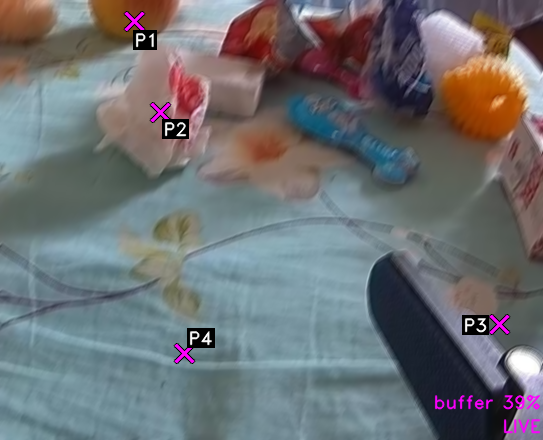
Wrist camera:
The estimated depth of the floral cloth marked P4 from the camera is 208 millimeters.
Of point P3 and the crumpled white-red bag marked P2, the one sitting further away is the crumpled white-red bag marked P2.
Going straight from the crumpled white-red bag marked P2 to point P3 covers 218 millimeters.
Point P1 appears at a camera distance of 426 millimeters.
